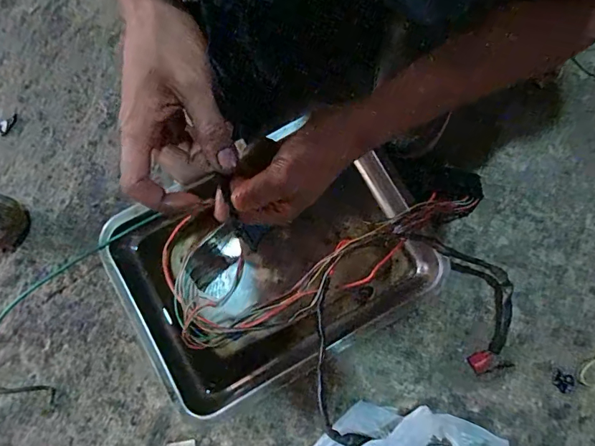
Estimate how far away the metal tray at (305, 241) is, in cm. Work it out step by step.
Endpoints: (138, 338), (408, 191)
Actual span ~ 37.2 cm
Span in pixels = sqrt((408 - 138)**2 + (338 - 191)**2) = 307 px
Focal length ~ 420 px
Distance = focal length * actual span / span in pixels = 420 * 37.2 / 307 = 50.9 cm
